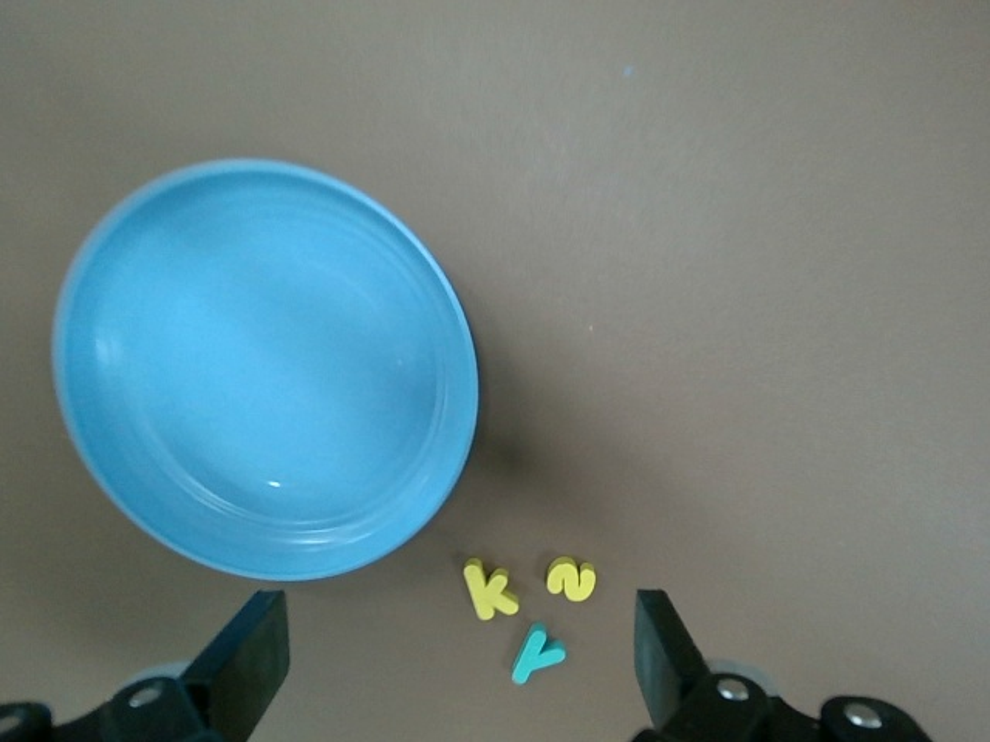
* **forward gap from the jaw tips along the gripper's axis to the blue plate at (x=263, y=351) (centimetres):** 13.8
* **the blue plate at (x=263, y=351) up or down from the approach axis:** up
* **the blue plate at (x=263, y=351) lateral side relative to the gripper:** left
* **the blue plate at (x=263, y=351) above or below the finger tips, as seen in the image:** above
